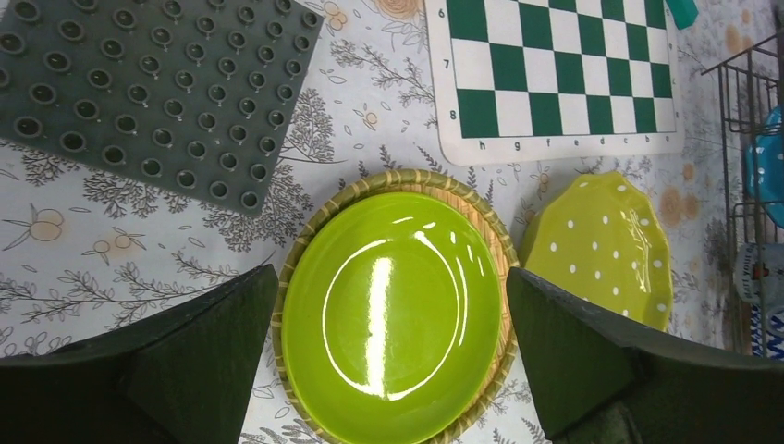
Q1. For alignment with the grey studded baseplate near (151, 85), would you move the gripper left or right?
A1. left

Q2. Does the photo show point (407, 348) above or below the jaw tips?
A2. below

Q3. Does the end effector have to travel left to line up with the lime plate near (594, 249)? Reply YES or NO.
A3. NO

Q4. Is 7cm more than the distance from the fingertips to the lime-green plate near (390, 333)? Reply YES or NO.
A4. NO

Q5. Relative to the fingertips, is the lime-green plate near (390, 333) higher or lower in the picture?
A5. lower

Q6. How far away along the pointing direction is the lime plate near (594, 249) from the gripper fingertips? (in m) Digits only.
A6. 0.128

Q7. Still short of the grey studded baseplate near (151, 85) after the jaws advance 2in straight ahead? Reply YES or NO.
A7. YES

